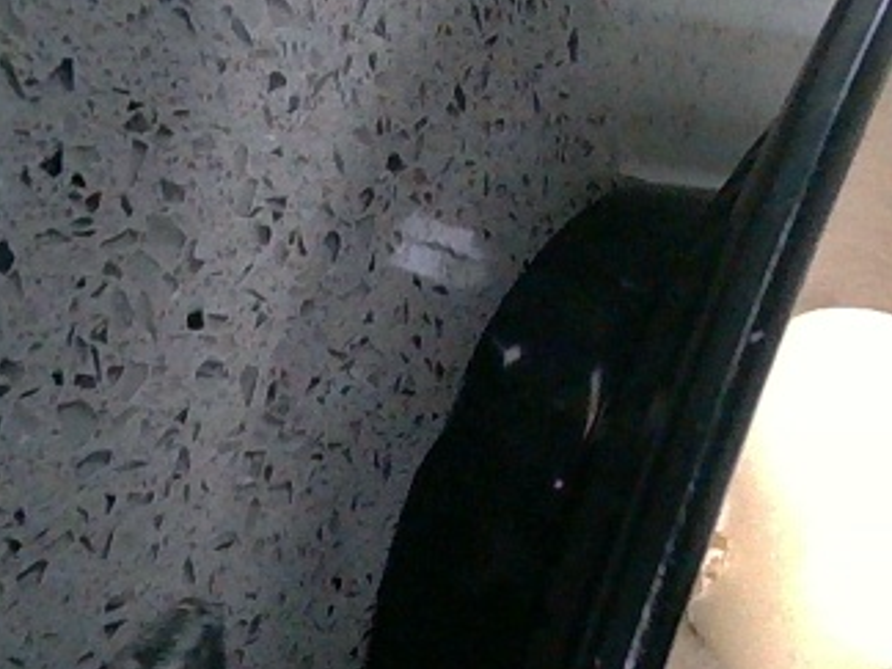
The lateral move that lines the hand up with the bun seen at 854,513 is 1.7 inches right.
